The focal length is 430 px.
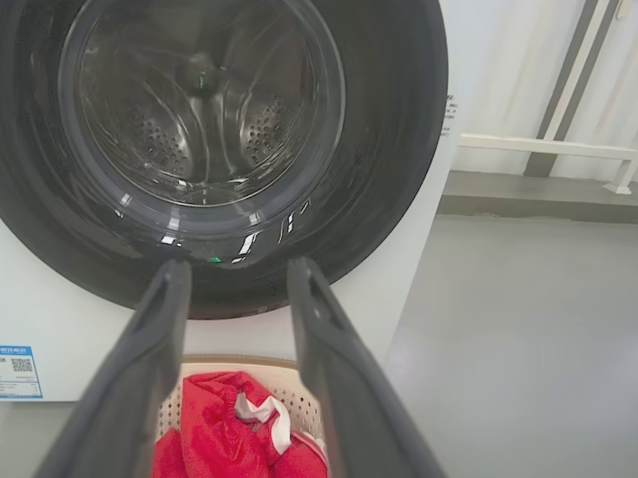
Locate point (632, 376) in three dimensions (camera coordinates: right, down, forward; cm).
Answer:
(57.7, 25.5, 91.3)

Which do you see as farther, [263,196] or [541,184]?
[541,184]

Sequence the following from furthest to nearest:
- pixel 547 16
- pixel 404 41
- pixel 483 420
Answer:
pixel 547 16
pixel 483 420
pixel 404 41

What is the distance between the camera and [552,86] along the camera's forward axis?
5.065 feet

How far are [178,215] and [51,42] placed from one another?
8.71 inches

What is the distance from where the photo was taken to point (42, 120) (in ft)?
1.193

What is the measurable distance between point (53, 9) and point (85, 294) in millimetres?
322

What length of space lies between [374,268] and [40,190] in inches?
15.71

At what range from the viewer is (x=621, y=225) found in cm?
163.2

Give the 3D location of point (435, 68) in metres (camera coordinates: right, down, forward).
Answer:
(0.104, -0.154, 0.398)

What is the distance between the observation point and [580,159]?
1759 millimetres

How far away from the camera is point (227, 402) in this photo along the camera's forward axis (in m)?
0.517

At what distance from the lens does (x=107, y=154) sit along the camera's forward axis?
429 millimetres

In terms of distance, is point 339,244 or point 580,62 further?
point 580,62

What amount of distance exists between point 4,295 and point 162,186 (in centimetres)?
23.6

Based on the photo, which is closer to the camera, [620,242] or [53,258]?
[53,258]

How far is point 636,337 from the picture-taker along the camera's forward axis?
40.62 inches

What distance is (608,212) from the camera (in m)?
1.620

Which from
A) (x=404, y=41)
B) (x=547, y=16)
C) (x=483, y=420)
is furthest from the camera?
(x=547, y=16)

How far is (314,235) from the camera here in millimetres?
473

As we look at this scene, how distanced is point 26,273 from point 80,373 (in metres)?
0.170

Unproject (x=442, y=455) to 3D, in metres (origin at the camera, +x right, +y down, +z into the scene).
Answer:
(0.169, 0.303, 0.663)

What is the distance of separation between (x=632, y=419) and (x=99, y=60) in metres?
0.971
